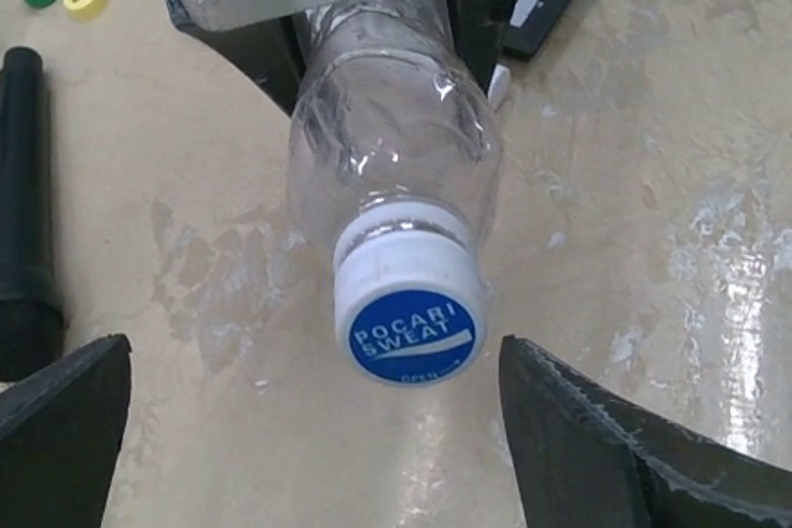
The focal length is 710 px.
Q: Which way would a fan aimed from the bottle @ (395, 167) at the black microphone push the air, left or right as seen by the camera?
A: Left.
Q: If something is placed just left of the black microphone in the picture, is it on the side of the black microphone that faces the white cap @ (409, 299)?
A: No.
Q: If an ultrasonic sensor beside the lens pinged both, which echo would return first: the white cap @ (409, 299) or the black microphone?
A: The white cap.
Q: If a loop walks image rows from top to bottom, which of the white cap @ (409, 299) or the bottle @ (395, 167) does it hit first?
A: The bottle.
